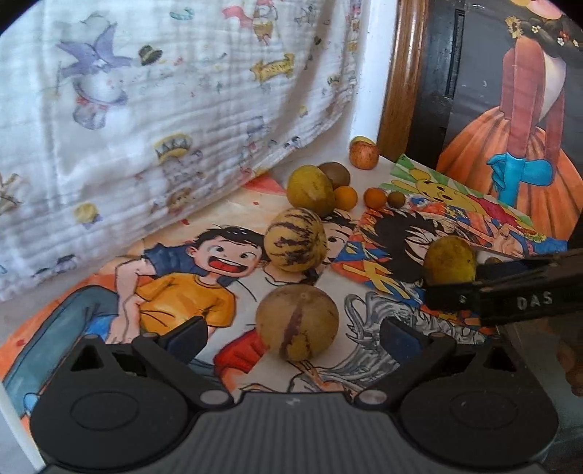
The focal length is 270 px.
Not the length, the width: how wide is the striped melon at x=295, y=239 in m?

0.050 metres

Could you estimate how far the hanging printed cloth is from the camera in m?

0.148 metres

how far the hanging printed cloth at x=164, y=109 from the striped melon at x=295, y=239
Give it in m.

0.132 metres

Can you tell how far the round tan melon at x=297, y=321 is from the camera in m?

0.135 metres

